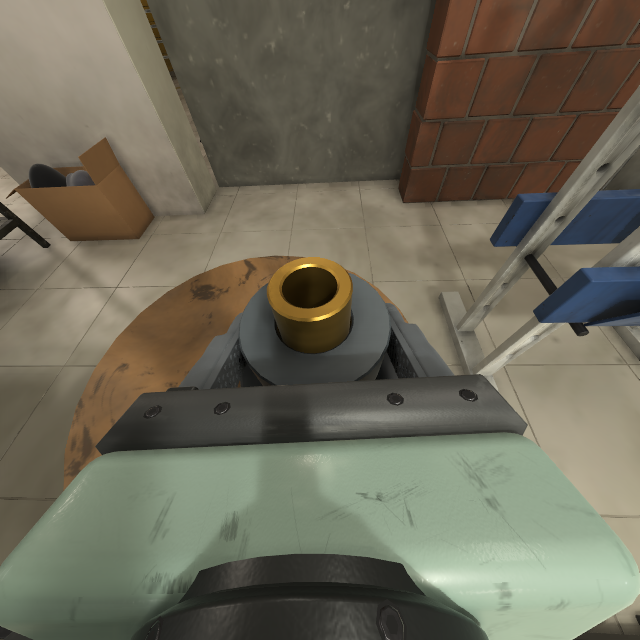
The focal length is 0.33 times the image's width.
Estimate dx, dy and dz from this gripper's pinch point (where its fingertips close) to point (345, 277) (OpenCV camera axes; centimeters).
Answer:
(1.4, -2.0, -5.2)

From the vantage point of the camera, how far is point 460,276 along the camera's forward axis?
3.564 ft

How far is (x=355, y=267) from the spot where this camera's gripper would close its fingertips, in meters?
1.037

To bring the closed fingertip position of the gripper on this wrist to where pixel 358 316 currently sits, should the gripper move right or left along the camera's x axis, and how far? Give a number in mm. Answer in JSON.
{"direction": "right", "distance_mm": 24}

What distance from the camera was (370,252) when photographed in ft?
3.969

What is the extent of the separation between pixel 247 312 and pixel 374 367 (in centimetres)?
7.6

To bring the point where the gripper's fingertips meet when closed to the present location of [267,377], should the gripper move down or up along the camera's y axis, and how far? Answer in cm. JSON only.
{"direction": "down", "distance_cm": 2.7}

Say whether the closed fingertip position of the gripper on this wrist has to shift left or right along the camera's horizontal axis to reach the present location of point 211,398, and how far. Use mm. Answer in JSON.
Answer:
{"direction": "left", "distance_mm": 31}

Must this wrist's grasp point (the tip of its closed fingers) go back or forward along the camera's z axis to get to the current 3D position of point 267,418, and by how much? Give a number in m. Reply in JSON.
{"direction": "back", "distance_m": 0.098}

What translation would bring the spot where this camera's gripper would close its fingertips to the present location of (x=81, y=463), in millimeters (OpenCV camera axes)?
(-189, 115, 28)

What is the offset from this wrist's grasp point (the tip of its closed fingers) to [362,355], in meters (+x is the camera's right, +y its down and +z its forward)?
(0.024, 0.017, -0.046)

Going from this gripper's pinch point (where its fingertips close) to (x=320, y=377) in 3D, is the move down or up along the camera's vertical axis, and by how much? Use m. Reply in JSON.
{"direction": "down", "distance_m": 0.027}

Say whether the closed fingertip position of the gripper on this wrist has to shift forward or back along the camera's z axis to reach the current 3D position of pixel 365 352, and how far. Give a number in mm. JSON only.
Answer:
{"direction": "back", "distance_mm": 45}

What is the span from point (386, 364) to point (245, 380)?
0.093m

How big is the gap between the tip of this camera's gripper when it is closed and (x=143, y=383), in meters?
0.188

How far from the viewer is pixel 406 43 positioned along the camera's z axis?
1.115 m

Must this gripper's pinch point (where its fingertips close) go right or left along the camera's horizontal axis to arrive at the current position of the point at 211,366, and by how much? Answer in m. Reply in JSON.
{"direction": "left", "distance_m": 0.047}

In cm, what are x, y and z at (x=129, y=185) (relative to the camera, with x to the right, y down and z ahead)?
(-104.6, -73.8, 131.4)

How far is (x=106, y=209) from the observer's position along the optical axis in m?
1.229
